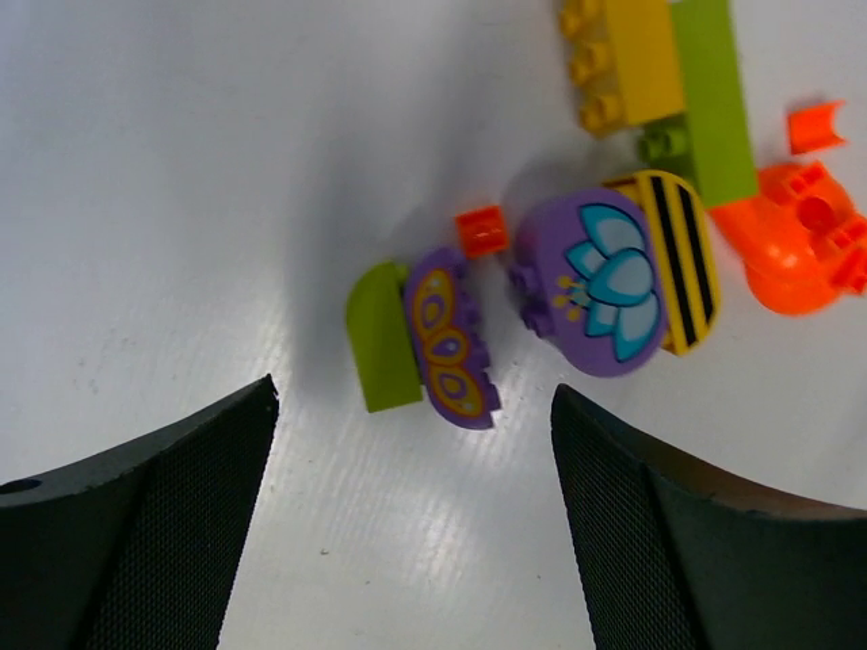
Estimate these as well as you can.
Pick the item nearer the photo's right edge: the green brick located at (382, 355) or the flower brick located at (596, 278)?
The flower brick.
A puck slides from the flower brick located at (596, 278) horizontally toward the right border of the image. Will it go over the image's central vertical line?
No.
